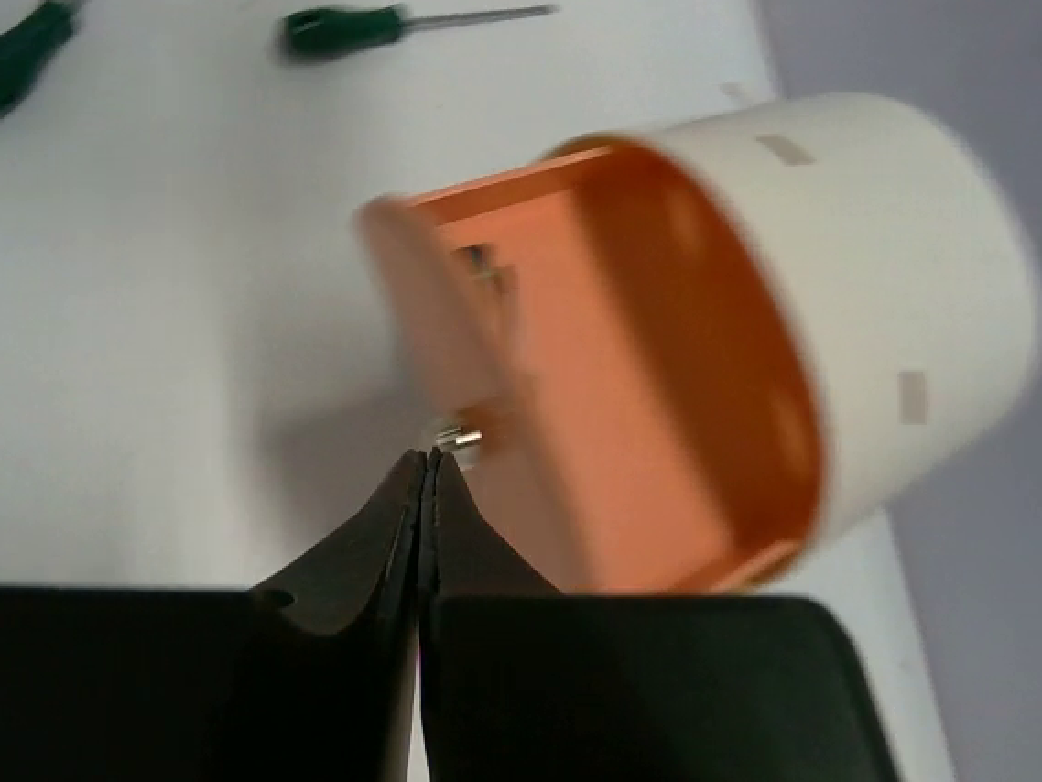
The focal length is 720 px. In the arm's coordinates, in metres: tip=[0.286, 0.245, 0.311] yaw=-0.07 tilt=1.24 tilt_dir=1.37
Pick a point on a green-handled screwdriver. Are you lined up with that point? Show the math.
Green-handled screwdriver: pixel (4, 68)
Where the gripper would land if lowered vertically: (266, 575)
Gap right in the picture ≈ -0.181 m
Gap up in the picture ≈ 0.281 m
Picture right, in the arm's axes = (cos(yaw), sin(yaw)) = (cos(-0.07), sin(-0.07)) = (0.998, -0.070)
Picture up, in the arm's axes = (-sin(yaw), cos(yaw)) = (0.070, 0.998)
Move = gap right × picture right + gap up × picture up = -0.181 × (0.998, -0.070) + 0.281 × (0.070, 0.998) = (-0.161, 0.293) m
New position = tip + move = (0.286, 0.245) + (-0.161, 0.293) = (0.125, 0.538) m
Length of the move = √((-0.161)² + 0.293²) = 0.334 m
Lined up (within 0.02 m)? 0.334 ≥ 0.02, so no
